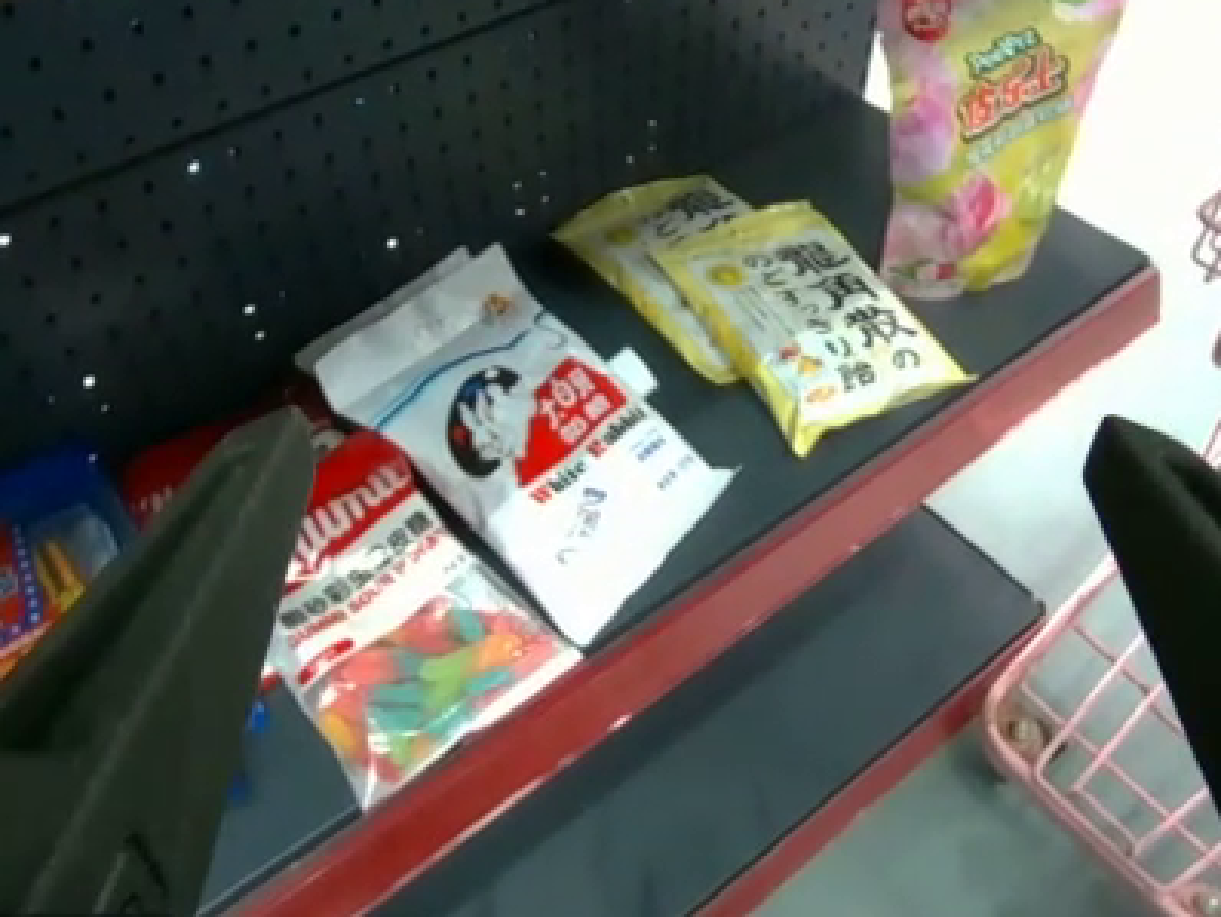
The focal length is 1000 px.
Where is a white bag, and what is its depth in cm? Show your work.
Position in the image: (532, 440)
Endpoints: (396, 309), (657, 563)
Apparent span = √((657 − 396)² + (563 − 309)²) = 364 px
Physical span ≈ 20.8 cm
Depth = focal length × physical span / apparent span = 1000 × 20.8 / 364 = 57.1 cm
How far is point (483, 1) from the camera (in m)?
0.576
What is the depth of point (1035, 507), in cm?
105.7
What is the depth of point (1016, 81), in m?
0.592
